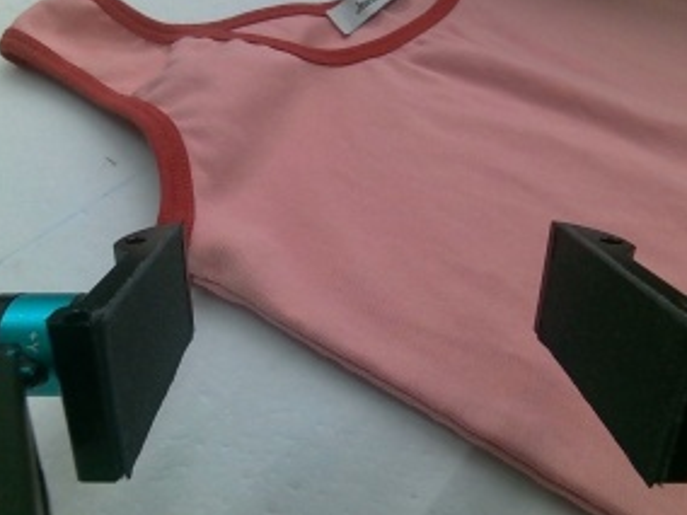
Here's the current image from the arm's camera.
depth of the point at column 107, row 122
0.189 metres
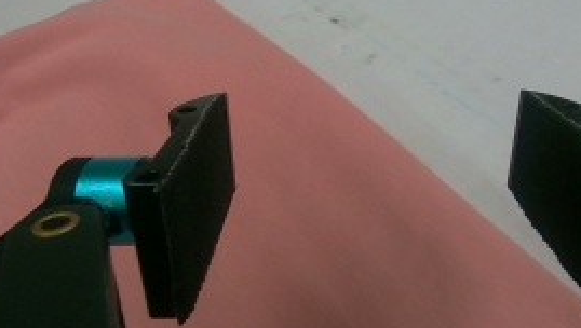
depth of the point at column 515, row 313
0.144 metres
